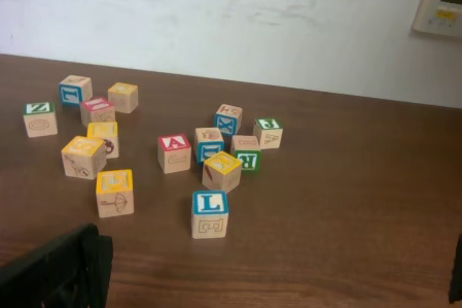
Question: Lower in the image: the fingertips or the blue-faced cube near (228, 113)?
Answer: The fingertips

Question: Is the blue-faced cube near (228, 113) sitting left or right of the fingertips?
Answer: Left

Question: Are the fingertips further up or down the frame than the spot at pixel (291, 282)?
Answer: Up

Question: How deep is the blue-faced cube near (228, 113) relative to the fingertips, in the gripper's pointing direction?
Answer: 34.2 cm

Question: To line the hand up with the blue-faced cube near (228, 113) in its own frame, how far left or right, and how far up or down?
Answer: 5.2 cm to the left, 10.7 cm down

